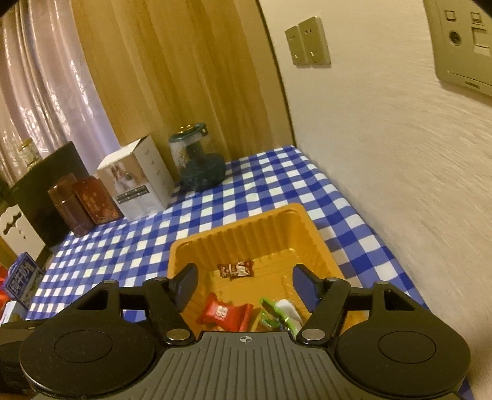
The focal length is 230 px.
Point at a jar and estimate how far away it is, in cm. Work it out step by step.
Pixel: (200, 166)
Opposite edges: (175, 165), (215, 150)
Apparent span = √((215 − 175)² + (165 − 150)²) = 43 px
Actual span ≈ 10.8 cm
Distance from the camera = focal length × actual span / apparent span = 230 × 10.8 / 43 = 57.8 cm
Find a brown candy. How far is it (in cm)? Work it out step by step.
Pixel: (243, 268)
Opposite edges: (220, 272), (252, 267)
Apparent span = √((252 − 220)² + (272 − 267)²) = 32 px
Actual span ≈ 5.1 cm
Distance from the camera = focal length × actual span / apparent span = 230 × 5.1 / 32 = 36.7 cm
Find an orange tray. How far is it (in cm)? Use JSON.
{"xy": [282, 238], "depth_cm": 36.0}
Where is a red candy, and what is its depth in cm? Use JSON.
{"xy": [231, 318], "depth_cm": 26.8}
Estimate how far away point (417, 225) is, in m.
0.220
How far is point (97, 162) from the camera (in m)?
1.424
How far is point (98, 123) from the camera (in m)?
1.264
